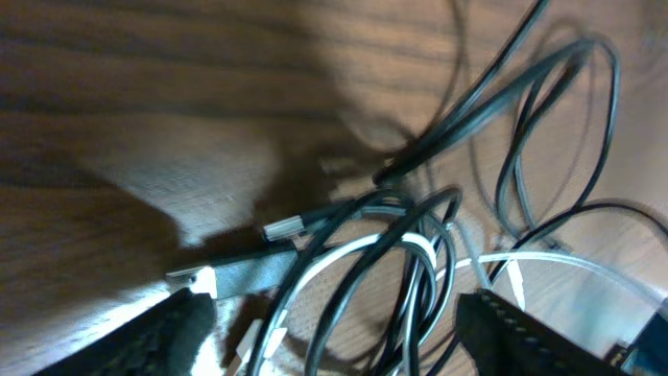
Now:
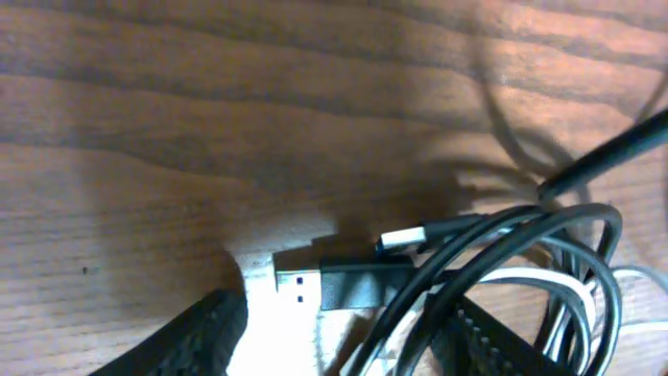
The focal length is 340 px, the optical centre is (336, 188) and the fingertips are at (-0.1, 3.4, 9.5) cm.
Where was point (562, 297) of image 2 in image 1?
[415, 253]
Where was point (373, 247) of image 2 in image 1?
[259, 235]
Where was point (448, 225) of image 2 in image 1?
[320, 211]
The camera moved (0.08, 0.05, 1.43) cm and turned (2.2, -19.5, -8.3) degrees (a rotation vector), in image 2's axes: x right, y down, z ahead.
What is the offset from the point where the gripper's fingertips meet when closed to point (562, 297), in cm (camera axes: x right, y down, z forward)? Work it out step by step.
Same point in image 1: (415, 253)
Lens distortion: small, but the parallax is too slight for a reliable depth
Estimated depth ≈ 11.8 cm
Right of the camera = (x − centre x) × depth ÷ focal length = (562 − 336) × 11.8 ÷ 340 = 7.8 cm
Down from the camera = (y − centre y) × depth ÷ focal length = (297 − 188) × 11.8 ÷ 340 = 3.8 cm
Offset = (right, down, depth) − fingertips = (7.8, 3.8, 11.8) − (-0.1, 3.4, 9.5) = (7.9, 0.4, 2.3) cm
Is that point where the fingertips would close? no
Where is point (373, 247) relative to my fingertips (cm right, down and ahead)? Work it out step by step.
Same point in image 1: (259, 235)
Lens distortion: small
With the camera's turn undone = (259, 235) rotated by (-2.2, 19.5, 8.3) degrees = (369, 244)
Disparity in x = 369 − 373 = -4 px, too small to triangulate
Estimated depth ≈ 10.5 cm
Right of the camera = (x − centre x) × depth ÷ focal length = (373 − 336) × 10.5 ÷ 340 = 1.1 cm
Down from the camera = (y − centre y) × depth ÷ focal length = (247 − 188) × 10.5 ÷ 340 = 1.8 cm
Offset = (right, down, depth) − fingertips = (1.1, 1.8, 10.5) − (-0.1, 3.4, 9.5) = (1.2, -1.6, 1.0) cm
Is that point where the fingertips would close? no
